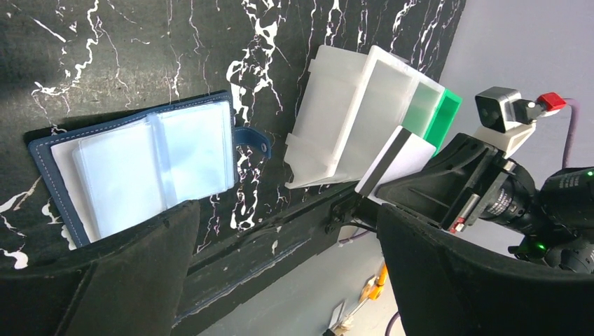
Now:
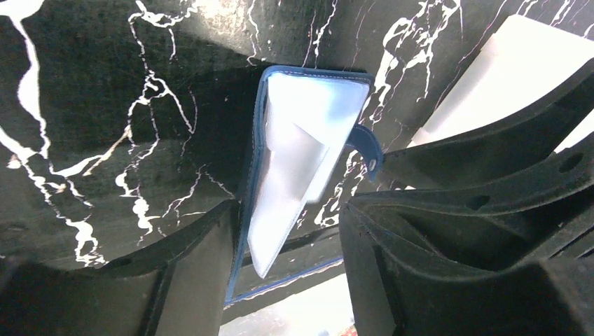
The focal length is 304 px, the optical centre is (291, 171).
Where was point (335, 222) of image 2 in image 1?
[251, 224]
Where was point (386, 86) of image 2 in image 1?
[244, 107]
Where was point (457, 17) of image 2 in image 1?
[278, 53]
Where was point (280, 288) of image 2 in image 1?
[223, 297]
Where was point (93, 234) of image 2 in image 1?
[29, 262]
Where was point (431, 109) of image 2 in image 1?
[292, 118]
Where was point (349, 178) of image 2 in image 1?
[246, 183]
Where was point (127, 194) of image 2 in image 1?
[54, 221]
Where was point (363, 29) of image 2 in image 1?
[207, 73]
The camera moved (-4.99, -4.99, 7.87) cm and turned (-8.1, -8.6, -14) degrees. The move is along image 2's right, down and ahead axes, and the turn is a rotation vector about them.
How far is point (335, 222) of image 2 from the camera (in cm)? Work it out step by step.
In image 1: (251, 224)
Lens distortion: small
Corrected for the turn = (251, 224) rotated by (8.1, 8.6, 14) degrees = (291, 175)
Disparity in y = 175 - 222 = -47 px
Pixels from centre = 175 - 171 = 4 px
Depth = (focal length * move down - pixels from centre * move ahead) / disparity = (304 * (-4.99) - 4 * 7.87) / (-47) = (-1516.96 - 31.48) / (-47) = -1548.44 / (-47) = 32.9 cm
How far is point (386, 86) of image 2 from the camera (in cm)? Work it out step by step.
In image 1: (244, 107)
Lens distortion: small
Corrected for the turn = (244, 107) rotated by (8.1, 8.6, 14) degrees = (311, 57)
Disparity in x = 311 - 386 = -75 px
Pixels from centre = 311 - 291 = 20 px
Depth = (focal length * move right - pixels from centre * move ahead) / disparity = (304 * (-4.99) - 20 * 7.87) / (-75) = (-1516.96 - 157.4) / (-75) = -1674.36 / (-75) = 22.3 cm
